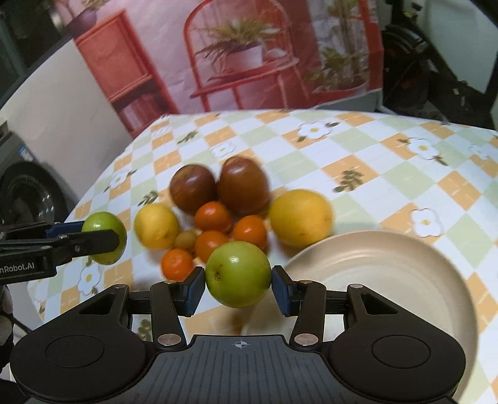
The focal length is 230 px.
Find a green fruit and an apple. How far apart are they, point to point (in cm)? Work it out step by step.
Green fruit: pixel (101, 220), depth ~ 18.1 cm
Apple: pixel (237, 268), depth ~ 12.9 cm
Offset across the image ~ 12.4 cm
Depth offset = 18.1 - 12.9 = 5.2 cm
Straight-line distance = sqrt(offset across the image**2 + depth offset**2) = sqrt(12.4**2 + 5.2**2) = 13.4 cm
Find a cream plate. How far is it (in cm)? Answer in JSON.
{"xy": [393, 264], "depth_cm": 17.3}
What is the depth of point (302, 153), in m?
0.319
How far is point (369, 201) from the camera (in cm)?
23.2
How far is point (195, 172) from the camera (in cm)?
26.7
